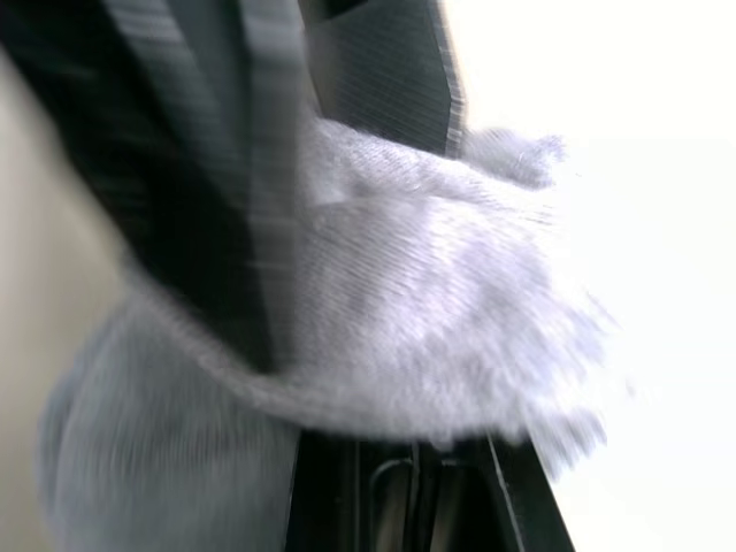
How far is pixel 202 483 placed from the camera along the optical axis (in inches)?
2.94

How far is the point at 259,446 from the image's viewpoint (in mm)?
76

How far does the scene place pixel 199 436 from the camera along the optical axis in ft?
0.252

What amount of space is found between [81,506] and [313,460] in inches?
1.71

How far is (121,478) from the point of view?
0.075m

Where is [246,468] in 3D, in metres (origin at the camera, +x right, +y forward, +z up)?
(-0.020, 0.075, -0.033)

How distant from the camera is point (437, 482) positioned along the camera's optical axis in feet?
0.198

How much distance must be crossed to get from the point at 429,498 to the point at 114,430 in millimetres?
55

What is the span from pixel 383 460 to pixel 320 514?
0.011 metres

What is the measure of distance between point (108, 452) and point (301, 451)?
3.8 cm

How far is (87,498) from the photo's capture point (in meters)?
0.074

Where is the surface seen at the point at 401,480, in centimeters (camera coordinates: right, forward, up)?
(0.5, 6.0, -2.8)

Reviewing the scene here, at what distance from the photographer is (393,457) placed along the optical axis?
2.40 inches

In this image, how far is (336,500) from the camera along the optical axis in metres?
0.057

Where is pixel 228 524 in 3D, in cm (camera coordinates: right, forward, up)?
(-2.2, 7.3, -4.1)

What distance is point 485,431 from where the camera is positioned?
0.064 meters
